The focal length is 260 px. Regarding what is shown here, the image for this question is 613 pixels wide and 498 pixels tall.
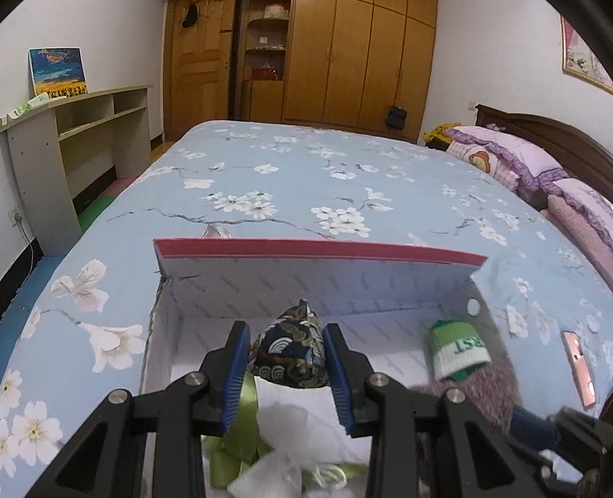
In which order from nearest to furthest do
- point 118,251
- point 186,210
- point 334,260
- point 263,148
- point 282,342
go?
point 282,342
point 334,260
point 118,251
point 186,210
point 263,148

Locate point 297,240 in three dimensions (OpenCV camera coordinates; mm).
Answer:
(-5, -5, 165)

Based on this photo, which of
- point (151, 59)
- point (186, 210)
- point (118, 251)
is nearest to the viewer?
point (118, 251)

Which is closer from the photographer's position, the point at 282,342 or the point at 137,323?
the point at 282,342

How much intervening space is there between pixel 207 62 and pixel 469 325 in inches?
127.27

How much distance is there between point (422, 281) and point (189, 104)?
329.1cm

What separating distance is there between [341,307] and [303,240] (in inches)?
3.74

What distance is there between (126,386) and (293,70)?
9.149 ft

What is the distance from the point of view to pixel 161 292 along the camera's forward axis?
0.514 feet

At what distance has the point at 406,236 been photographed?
39.9cm

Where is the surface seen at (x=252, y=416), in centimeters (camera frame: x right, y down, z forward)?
(-3.1, 10.1, 13.2)

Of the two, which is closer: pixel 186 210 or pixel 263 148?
pixel 186 210

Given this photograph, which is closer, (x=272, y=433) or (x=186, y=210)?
(x=272, y=433)

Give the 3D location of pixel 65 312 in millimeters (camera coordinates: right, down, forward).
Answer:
(-249, 63, 178)

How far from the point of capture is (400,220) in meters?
0.45

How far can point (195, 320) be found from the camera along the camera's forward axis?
20.3cm

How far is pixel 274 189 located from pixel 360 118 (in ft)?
8.38

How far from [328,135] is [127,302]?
1096mm

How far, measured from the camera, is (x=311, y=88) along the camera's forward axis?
2313mm

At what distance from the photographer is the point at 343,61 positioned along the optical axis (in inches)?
85.33

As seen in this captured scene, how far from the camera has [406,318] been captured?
0.810 ft

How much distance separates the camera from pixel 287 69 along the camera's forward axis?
216.5cm

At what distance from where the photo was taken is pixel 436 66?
85.23 inches
